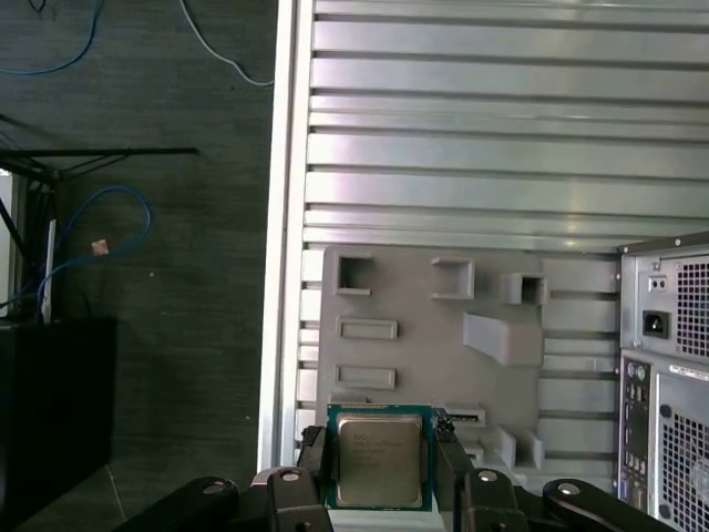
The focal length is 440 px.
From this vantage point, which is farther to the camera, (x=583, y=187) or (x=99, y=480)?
(x=99, y=480)

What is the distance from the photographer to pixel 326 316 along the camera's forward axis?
17.18 inches

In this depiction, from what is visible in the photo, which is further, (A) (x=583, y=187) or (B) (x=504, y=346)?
(A) (x=583, y=187)

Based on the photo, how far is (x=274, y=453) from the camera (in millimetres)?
441

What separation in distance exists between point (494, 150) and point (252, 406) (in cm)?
107.3

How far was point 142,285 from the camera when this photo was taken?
130.9 centimetres

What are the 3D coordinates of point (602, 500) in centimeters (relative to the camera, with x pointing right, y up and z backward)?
(5.8, -5.3, -10.1)

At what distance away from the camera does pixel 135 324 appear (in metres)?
1.303

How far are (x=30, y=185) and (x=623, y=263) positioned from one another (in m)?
1.469

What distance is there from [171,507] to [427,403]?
36.3 cm

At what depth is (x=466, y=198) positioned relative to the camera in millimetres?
445

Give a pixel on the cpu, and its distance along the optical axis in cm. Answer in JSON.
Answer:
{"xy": [380, 459], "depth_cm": 15.0}

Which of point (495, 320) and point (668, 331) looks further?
point (668, 331)

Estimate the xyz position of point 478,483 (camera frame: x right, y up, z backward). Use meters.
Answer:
(0.030, -0.052, -0.106)

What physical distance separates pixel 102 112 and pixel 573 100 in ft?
4.507

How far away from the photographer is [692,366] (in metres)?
0.339

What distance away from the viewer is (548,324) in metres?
0.439

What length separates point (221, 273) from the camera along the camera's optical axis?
4.278 feet

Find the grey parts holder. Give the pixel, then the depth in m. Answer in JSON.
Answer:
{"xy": [432, 321], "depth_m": 0.434}
